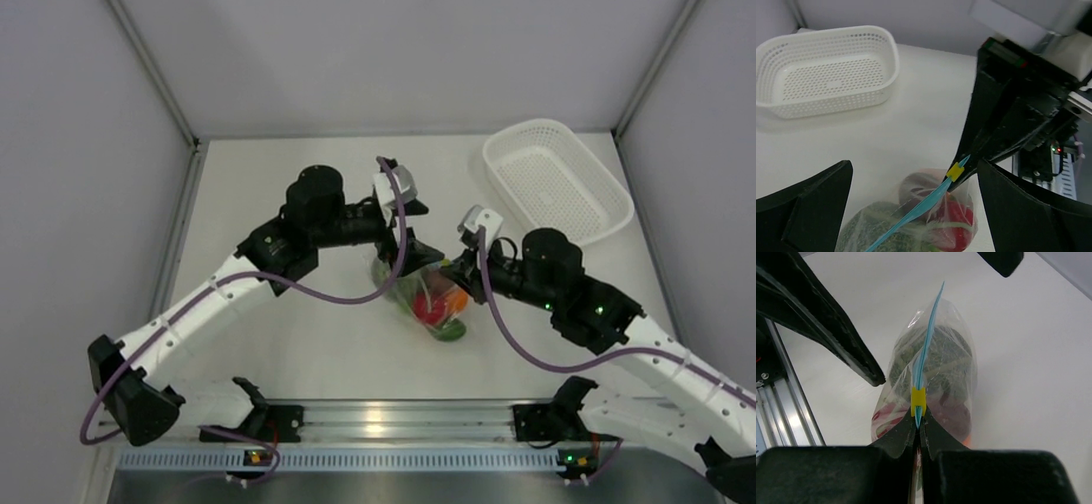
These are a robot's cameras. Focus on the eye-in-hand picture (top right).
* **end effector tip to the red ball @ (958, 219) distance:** 5.8 inches.
